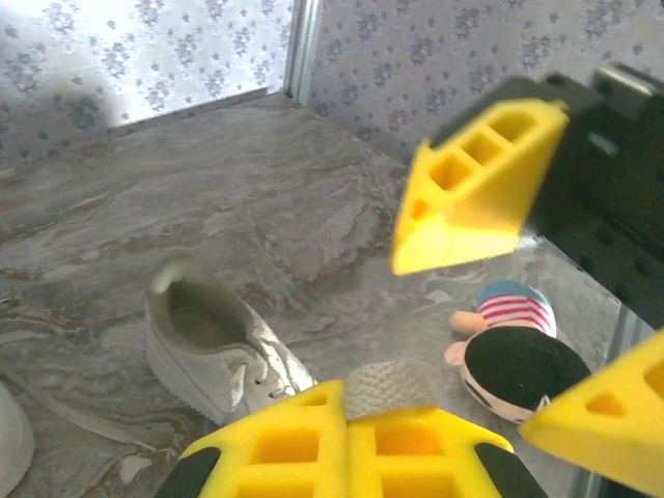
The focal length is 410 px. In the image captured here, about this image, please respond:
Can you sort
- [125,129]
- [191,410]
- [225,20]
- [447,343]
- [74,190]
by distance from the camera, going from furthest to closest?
[225,20] → [125,129] → [74,190] → [447,343] → [191,410]

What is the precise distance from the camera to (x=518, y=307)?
42.8cm

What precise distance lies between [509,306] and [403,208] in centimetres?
36.0

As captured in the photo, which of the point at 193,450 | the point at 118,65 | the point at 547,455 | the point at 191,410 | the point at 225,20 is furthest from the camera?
the point at 225,20

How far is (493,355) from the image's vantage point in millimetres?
373

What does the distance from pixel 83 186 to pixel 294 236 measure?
27.3cm

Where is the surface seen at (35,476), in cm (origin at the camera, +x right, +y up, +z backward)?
(-21.7, -16.3, -29.0)

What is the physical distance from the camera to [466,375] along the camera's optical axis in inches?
14.77

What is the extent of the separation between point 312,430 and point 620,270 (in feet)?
0.406

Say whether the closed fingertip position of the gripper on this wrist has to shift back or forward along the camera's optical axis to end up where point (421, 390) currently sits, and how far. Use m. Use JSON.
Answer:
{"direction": "back", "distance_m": 0.021}

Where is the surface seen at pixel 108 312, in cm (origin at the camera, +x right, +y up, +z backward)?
(-22.3, -6.2, -39.4)

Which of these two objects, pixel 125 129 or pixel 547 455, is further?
pixel 125 129

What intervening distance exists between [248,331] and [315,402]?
230mm

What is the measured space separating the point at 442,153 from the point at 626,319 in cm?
58.5

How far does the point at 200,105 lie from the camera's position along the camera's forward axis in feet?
2.357

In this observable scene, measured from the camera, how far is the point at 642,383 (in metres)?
0.078

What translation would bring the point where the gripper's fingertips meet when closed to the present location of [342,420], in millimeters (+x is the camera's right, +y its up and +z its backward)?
(0, 5, 22)

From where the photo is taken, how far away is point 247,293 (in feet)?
1.471

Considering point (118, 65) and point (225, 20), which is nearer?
point (118, 65)

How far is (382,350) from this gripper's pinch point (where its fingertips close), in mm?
351

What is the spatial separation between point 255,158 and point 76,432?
0.439m

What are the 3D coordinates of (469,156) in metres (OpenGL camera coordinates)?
(0.041, 0.029, -0.125)

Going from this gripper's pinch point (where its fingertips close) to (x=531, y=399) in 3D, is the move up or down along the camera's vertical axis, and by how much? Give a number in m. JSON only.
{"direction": "down", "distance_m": 0.093}

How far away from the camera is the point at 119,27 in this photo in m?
0.542

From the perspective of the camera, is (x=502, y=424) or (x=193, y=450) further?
(x=502, y=424)

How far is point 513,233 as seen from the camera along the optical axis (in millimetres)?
146

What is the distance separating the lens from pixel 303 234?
0.536 m
